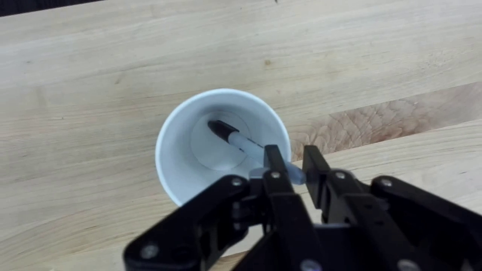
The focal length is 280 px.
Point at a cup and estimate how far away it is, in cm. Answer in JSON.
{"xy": [196, 158], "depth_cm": 28.2}
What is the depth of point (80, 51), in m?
0.262
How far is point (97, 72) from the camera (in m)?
0.265
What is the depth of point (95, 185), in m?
0.275
